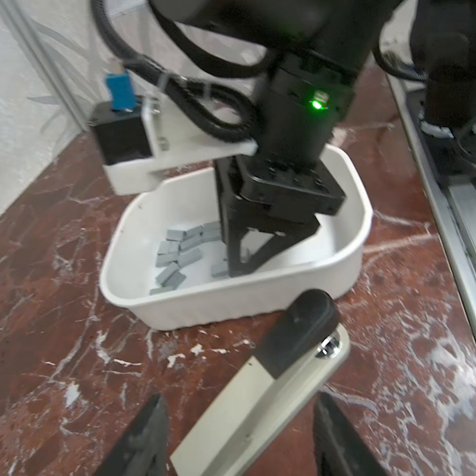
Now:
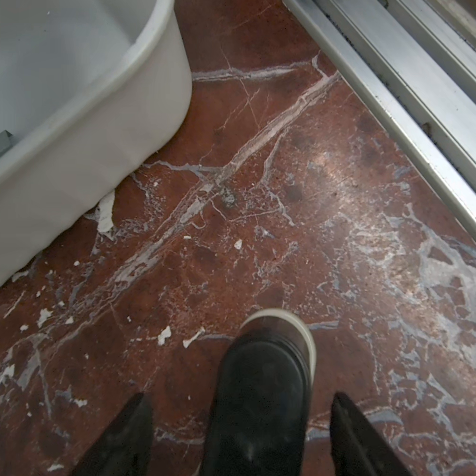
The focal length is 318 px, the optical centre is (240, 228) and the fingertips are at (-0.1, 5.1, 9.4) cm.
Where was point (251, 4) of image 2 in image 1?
[405, 187]
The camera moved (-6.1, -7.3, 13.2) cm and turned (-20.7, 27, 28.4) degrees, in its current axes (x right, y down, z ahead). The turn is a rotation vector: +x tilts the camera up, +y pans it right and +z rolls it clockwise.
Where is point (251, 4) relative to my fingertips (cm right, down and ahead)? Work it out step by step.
In image 1: (405, 187)
Lens distortion: small
With the camera's turn undone = (405, 187) rotated by (20.7, -27, -28.4) degrees = (188, 29)
Shift in x = 188 - 251 = -63 px
Pixels from centre = 188 - 240 = -52 px
Depth = (focal length × move right - pixels from centre × move ahead) / shift = (318 × (-6.1) - (-52) × 13.2) / (-63) = (-1939.8 - (-686.4)) / (-63) = -1253.4 / (-63) = 19.9 cm
Right of the camera ≈ 0.7 cm
Down from the camera ≈ -13.2 cm
From the fingertips = (right, down, depth) - fingertips = (0.7, -13.2, 19.9) - (-0.1, 5.1, 9.4) = (0.8, -18.3, 10.5) cm
Between the fingers? no
